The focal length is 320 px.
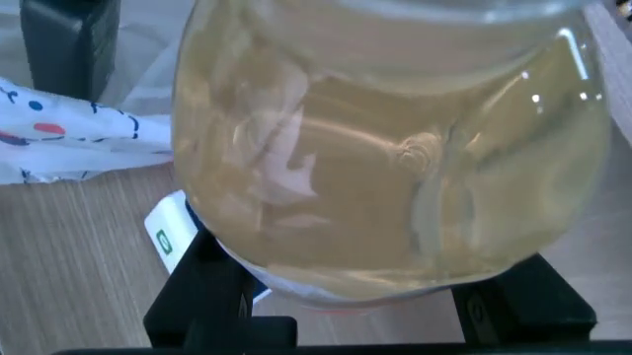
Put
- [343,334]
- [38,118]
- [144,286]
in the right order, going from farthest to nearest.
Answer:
1. [343,334]
2. [144,286]
3. [38,118]

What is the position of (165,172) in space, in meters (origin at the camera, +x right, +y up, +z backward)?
(-0.125, 0.003, -0.272)

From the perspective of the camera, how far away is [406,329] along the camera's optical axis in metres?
0.349

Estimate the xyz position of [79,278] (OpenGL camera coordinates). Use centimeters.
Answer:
(-15.5, -6.8, -21.1)

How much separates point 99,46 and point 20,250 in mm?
139

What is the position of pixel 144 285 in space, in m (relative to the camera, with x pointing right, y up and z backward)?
(-0.121, -0.079, -0.230)

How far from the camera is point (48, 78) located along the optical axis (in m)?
0.220

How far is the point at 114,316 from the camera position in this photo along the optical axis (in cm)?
21.3

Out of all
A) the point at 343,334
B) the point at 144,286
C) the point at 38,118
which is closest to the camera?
the point at 38,118

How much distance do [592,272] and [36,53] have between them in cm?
54.7

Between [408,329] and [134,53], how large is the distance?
1.295 feet

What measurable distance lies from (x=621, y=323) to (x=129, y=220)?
500 millimetres

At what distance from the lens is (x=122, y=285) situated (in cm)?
22.3

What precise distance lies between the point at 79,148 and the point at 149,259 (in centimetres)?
9.4

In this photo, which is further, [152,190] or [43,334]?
[152,190]

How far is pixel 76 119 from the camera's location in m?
0.177

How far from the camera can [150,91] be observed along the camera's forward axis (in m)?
0.287

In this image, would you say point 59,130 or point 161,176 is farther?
point 161,176

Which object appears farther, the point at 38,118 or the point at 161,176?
the point at 161,176

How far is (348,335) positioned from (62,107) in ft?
0.949

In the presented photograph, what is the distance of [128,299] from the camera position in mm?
222

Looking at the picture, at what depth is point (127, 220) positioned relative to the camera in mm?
241

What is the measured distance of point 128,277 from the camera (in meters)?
0.226
